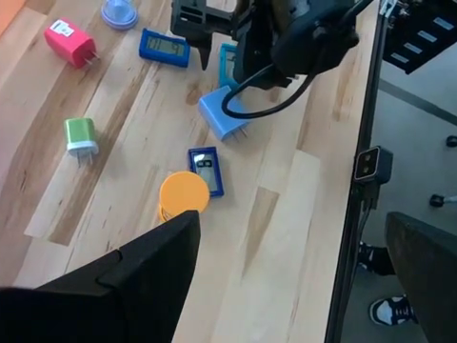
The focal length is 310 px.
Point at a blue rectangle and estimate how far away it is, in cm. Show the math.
Location: (163, 49)
Edge pixels: (139, 42), (188, 54)
Size in pixels = √((188 - 139)² + (54 - 42)²) = 50 px
Physical size ≈ 6.2 cm
Distance = focal length · physical size / size in pixels = 310 · 6.2 / 50 = 38.4 cm
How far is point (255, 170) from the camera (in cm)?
41.0
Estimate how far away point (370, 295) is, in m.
1.301
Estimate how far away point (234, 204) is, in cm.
39.0
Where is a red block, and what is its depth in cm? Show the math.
Location: (70, 42)
Edge pixels: (58, 55), (82, 31)
Size in pixels = √((82 - 58)² + (55 - 31)²) = 34 px
Physical size ≈ 3.9 cm
Distance = focal length · physical size / size in pixels = 310 · 3.9 / 34 = 35.6 cm
